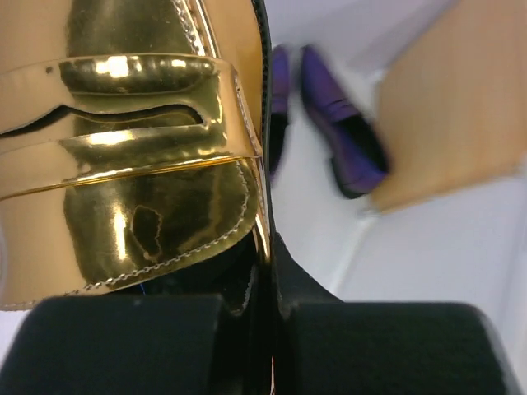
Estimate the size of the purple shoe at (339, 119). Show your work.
Physical size ≈ 30.2 cm
Edges: (308, 45), (370, 191)
Size in the image = √((370 − 308)² + (191 − 45)²) = 159 px
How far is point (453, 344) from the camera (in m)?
0.031
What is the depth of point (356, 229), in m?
0.596
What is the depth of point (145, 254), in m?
0.082
